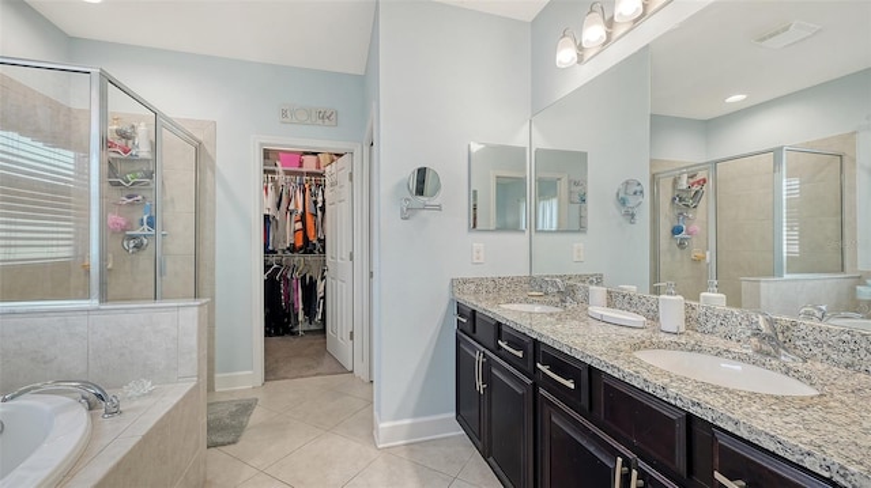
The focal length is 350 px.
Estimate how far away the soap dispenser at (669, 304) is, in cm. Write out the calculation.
Edges: (668, 281), (675, 333)
Physical size ≈ 19.1 cm
Apparent size = √((675 − 668)² + (333 − 281)²) = 52 px
Distance = focal length × physical size / apparent size = 350 × 19.1 / 52 = 128.6 cm
